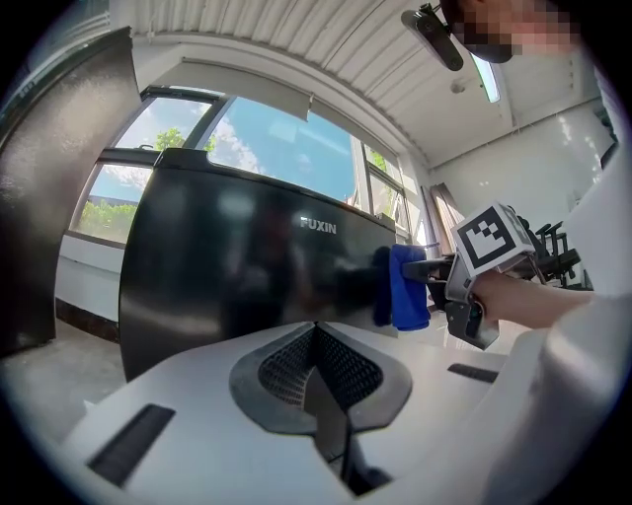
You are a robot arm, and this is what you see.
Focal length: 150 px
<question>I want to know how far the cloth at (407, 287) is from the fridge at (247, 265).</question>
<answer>approx. 258 millimeters</answer>
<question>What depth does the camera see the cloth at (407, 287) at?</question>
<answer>approx. 238 millimeters</answer>
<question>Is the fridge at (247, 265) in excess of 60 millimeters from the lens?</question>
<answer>yes</answer>
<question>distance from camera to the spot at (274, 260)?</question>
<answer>approx. 155 millimeters</answer>
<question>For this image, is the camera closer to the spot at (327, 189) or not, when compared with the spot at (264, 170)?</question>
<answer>no</answer>
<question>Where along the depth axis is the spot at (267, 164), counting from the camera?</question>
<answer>approx. 1204 millimeters</answer>
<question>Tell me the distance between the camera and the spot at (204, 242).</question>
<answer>approx. 125 millimeters</answer>
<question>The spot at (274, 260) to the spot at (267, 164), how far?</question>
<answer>approx. 1365 millimeters</answer>
